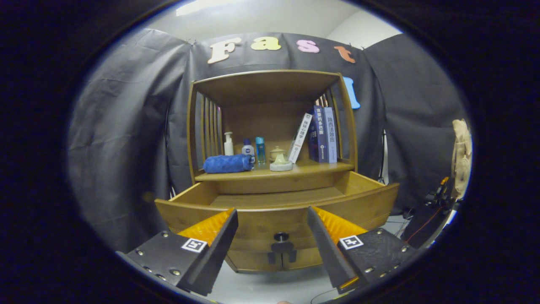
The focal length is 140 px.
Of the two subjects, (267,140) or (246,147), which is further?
(267,140)

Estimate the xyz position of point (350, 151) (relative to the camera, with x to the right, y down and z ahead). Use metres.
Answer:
(0.266, -0.023, 0.421)

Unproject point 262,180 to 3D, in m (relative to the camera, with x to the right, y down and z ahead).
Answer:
(-0.036, 0.092, 0.471)

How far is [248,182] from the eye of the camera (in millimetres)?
470

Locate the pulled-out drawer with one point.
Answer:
(278, 206)

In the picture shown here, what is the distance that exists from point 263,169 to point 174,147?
0.579 metres

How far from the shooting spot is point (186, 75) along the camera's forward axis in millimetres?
670

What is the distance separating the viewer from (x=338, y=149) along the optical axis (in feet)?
1.666

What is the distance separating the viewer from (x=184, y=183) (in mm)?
684

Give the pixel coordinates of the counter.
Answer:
(304, 169)

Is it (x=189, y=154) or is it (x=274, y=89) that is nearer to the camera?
(x=189, y=154)

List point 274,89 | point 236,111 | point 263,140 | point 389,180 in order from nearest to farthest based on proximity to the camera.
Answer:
point 274,89, point 263,140, point 236,111, point 389,180

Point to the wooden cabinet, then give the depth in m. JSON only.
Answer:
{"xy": [274, 126], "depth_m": 0.732}

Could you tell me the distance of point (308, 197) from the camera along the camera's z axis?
1.339 feet

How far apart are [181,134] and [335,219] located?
2.823 feet

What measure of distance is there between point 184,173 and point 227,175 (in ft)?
1.518

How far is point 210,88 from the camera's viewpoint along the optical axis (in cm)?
43.4

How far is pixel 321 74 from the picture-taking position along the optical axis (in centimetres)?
37.9

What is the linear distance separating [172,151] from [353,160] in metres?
0.899

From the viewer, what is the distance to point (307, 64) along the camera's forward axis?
2.439 ft
